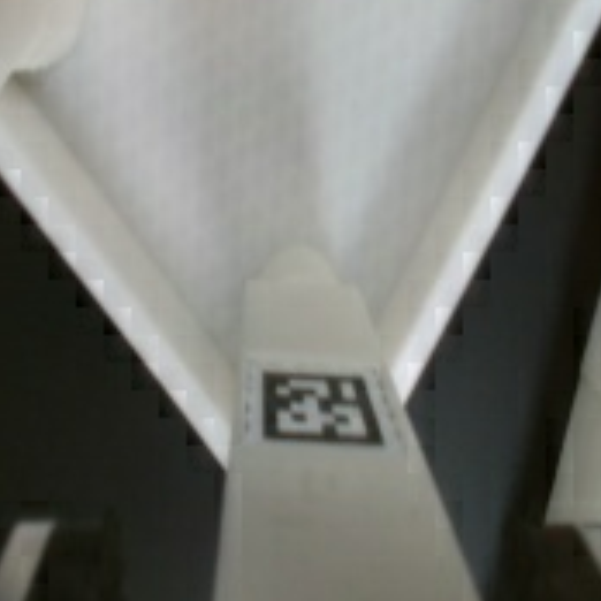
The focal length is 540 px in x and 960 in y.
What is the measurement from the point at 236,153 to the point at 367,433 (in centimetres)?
9.3

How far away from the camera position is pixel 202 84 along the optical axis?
0.168 m

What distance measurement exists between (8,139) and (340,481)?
11.1 centimetres

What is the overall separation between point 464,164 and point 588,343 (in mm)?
55

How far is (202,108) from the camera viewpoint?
0.555 ft

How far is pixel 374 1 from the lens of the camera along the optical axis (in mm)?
166

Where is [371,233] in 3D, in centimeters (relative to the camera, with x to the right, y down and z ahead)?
(2.3, -1.2, 17.5)

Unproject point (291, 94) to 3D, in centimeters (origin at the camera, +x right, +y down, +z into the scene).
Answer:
(-0.3, -3.6, 16.9)

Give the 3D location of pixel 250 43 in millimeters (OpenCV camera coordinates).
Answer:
(-15, -45, 166)

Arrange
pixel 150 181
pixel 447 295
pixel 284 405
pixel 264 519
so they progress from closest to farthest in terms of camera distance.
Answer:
pixel 264 519, pixel 284 405, pixel 447 295, pixel 150 181

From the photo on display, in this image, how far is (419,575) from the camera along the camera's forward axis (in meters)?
0.069

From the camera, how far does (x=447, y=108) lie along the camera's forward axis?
6.71 inches

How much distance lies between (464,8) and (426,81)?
0.052 feet

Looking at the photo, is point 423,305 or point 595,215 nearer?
point 423,305

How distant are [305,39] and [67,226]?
0.076 meters

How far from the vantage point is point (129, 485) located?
7.39 inches

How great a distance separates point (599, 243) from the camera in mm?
178

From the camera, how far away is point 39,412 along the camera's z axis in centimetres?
18.3

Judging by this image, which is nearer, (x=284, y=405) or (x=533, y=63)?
(x=284, y=405)

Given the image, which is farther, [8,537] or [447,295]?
[8,537]

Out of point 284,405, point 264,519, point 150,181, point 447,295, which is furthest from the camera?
point 150,181

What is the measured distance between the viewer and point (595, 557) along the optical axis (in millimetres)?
79
